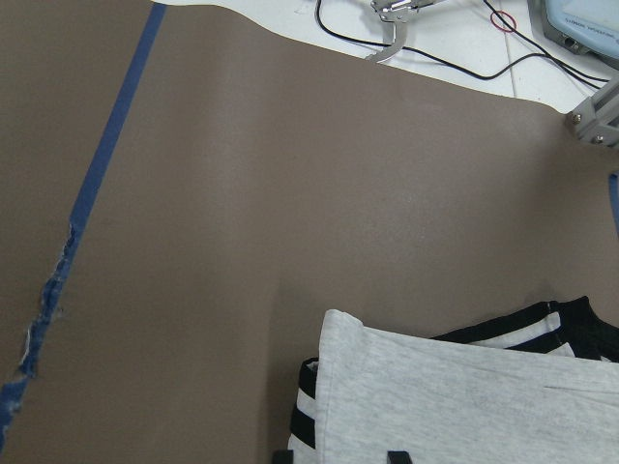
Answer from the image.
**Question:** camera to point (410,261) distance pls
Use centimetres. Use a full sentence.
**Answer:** Seen from the camera, point (410,261) lies at a depth of 30.0 cm.

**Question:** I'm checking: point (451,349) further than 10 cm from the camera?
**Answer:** yes

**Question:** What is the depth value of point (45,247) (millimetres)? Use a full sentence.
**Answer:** Point (45,247) appears at a camera distance of 245 mm.

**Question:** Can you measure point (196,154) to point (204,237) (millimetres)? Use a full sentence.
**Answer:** Point (204,237) lies at a distance from point (196,154) of about 60 mm.

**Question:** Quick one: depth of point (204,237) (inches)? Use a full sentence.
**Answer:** The camera is separated from point (204,237) by 10.7 in.

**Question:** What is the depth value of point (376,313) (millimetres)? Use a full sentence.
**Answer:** Along the camera's viewing axis, point (376,313) is 278 mm out.

